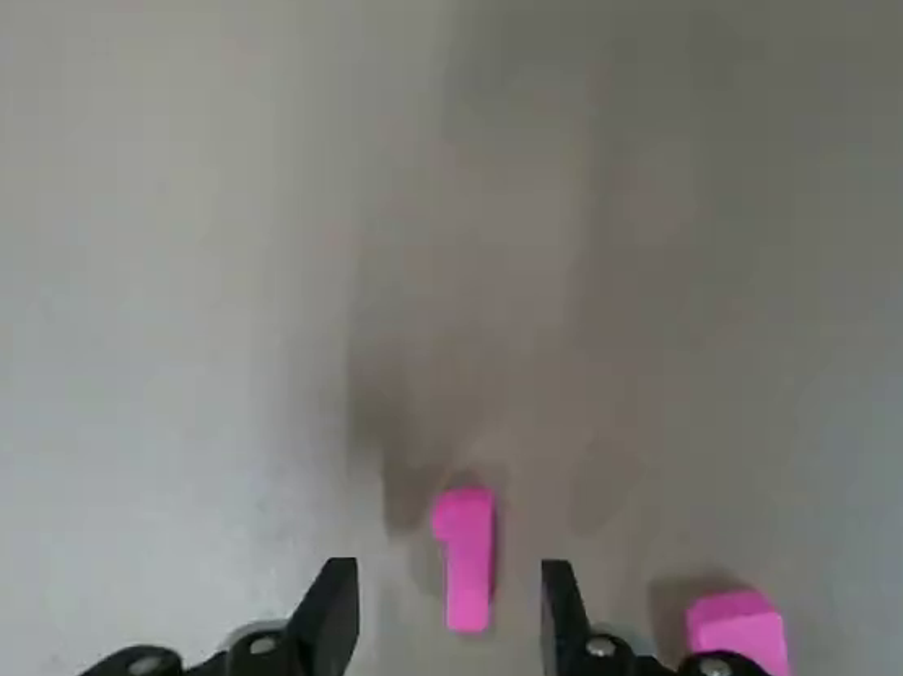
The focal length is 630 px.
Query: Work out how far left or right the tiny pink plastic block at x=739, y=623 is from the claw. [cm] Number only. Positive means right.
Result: 7.7
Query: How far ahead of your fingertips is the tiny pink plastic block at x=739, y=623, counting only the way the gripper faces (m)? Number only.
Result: 0.012
